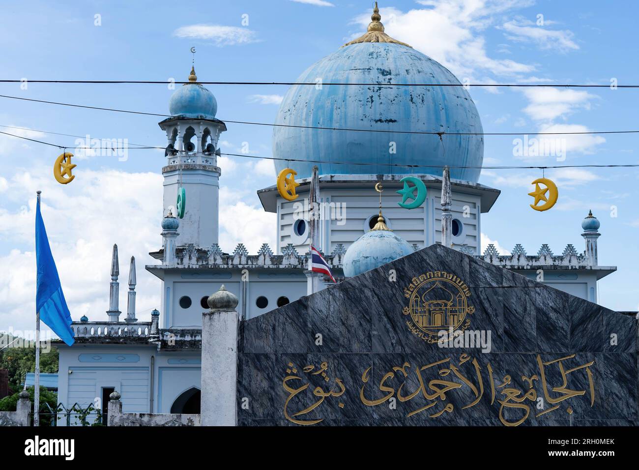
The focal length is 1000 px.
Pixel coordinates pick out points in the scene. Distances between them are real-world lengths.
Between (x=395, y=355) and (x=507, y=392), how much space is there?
2.39 meters

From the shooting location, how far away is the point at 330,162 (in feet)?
137

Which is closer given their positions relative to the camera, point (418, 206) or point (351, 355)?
point (351, 355)

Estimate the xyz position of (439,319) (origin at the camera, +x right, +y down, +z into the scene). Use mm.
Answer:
(2500, 1764, 20781)

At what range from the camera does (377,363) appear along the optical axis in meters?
20.7

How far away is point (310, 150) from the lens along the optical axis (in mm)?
42344

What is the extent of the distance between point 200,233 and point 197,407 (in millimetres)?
7730

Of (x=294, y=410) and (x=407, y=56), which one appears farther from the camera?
(x=407, y=56)

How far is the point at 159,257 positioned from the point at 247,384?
22426mm

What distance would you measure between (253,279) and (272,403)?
2010 centimetres

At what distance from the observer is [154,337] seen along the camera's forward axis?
38.5 metres

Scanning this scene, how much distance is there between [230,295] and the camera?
68.0 ft

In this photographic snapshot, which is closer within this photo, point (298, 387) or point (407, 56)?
point (298, 387)

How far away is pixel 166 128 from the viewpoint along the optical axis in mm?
45719

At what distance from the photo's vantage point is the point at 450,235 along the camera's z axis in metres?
37.5

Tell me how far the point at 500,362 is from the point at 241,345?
17.6 feet

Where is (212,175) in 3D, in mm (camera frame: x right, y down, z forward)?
(-4794, -2644, 44594)

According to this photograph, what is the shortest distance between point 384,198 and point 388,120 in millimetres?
3291

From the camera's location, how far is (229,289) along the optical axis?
4016cm

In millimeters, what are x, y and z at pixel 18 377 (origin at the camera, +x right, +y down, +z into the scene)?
(-22640, 10701, 75125)

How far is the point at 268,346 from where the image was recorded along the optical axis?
20.7 m
